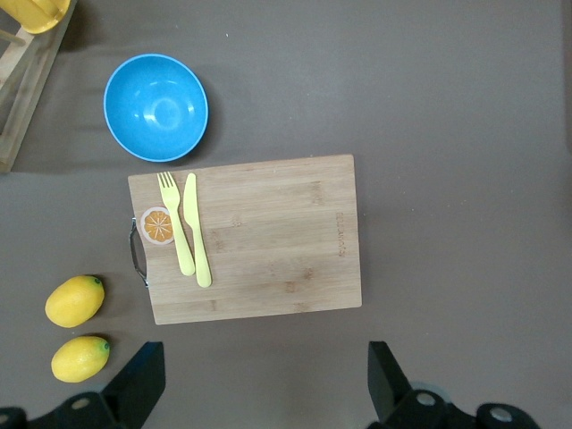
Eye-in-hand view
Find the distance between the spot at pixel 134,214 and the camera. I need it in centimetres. 52.5 centimetres
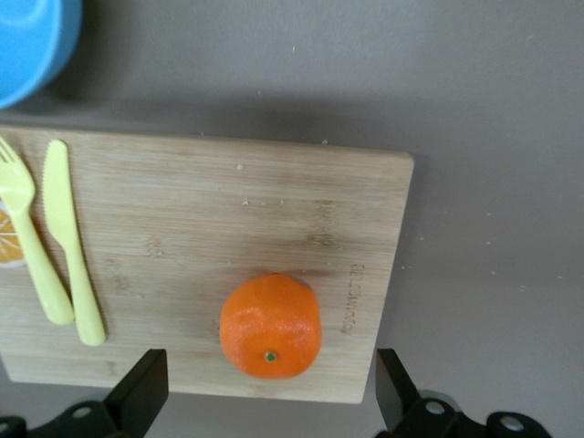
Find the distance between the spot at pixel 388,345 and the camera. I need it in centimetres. 32.0 centimetres
